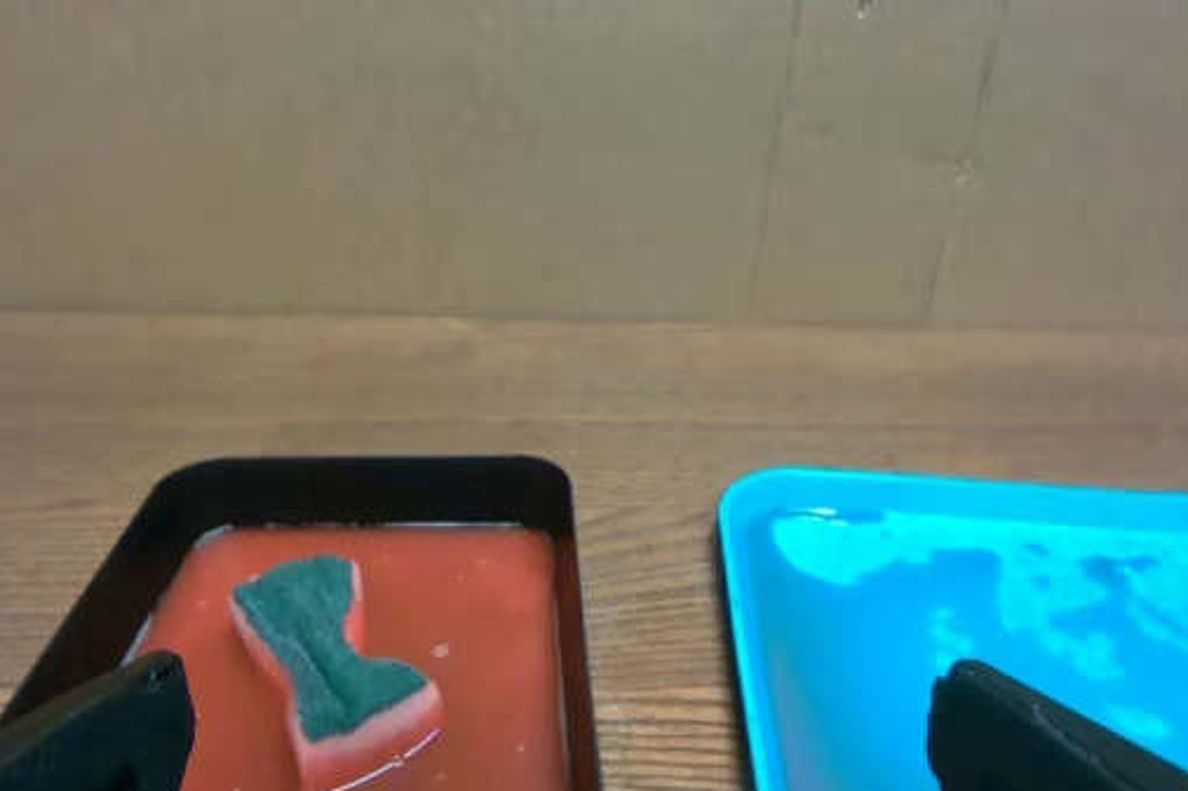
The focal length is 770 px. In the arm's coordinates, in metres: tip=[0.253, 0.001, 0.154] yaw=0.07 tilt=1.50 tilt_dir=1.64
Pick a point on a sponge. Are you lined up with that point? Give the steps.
Sponge: pixel (365, 714)
Spot straight below the gripper: below the picture
Offset right in the picture ≈ -0.060 m
Offset up in the picture ≈ 0.103 m
Picture right, in the arm's axes = (cos(yaw), sin(yaw)) = (cos(0.07), sin(0.07)) = (0.998, 0.070)
Picture up, in the arm's axes = (-sin(yaw), cos(yaw)) = (-0.070, 0.998)
Move = offset right × picture right + offset up × picture up = -0.060 × (0.998, 0.070) + 0.103 × (-0.070, 0.998) = (-0.067, 0.099) m
Target = tip + move = (0.253, 0.001) + (-0.067, 0.099) = (0.186, 0.100) m
Length of the move = √((-0.067)² + 0.099²) = 0.120 m
Lined up (within 0.02 m)? 0.120 ≥ 0.02, so no
